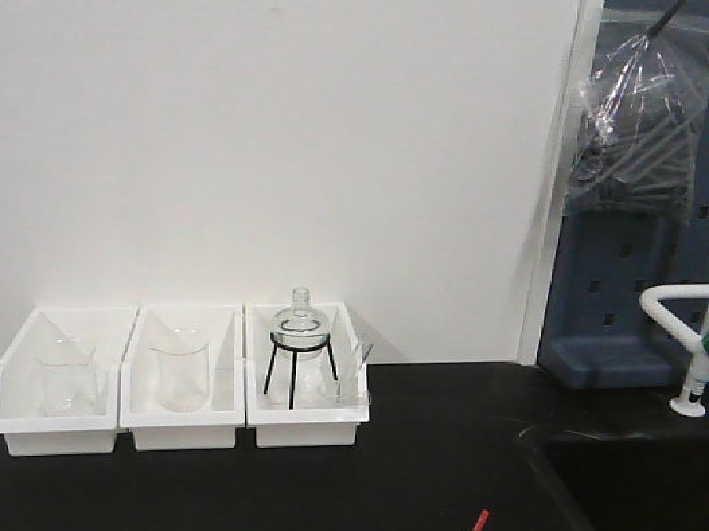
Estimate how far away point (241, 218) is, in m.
0.962
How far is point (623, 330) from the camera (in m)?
1.033
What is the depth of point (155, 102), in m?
0.891
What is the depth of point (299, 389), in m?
0.995
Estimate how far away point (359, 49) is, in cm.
87.6
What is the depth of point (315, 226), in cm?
97.2
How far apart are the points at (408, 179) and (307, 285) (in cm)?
21.4
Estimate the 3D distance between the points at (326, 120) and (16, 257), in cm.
48.9
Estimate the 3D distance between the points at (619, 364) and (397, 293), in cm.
34.1
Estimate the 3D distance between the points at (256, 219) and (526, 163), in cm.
40.1
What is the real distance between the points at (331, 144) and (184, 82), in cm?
21.5
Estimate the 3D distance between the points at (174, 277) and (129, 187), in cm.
14.6
